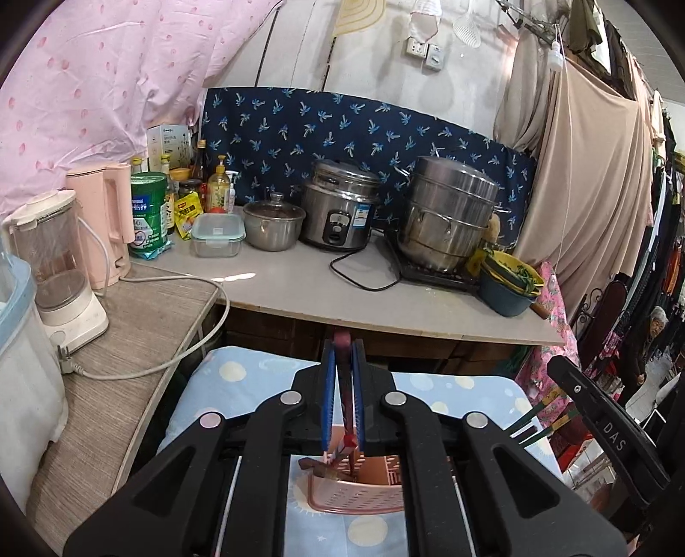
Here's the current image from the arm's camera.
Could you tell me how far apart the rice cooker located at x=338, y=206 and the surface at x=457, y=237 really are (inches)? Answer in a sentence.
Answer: The vector from the rice cooker located at x=338, y=206 to the surface at x=457, y=237 has a length of 13.9 in.
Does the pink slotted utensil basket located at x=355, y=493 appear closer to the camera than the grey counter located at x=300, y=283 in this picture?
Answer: Yes
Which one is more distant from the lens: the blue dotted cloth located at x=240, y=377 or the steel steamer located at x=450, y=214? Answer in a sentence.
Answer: Of the blue dotted cloth located at x=240, y=377 and the steel steamer located at x=450, y=214, the more remote from the camera is the steel steamer.
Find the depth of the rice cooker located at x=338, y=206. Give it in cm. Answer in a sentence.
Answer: The rice cooker located at x=338, y=206 is at a depth of 74.0 cm.
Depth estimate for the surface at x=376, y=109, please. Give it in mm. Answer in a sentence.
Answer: From the viewpoint of this photo, the surface at x=376, y=109 is 830 mm away.
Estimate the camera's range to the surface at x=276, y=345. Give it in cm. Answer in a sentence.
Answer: The surface at x=276, y=345 lies at roughly 70.4 cm from the camera.
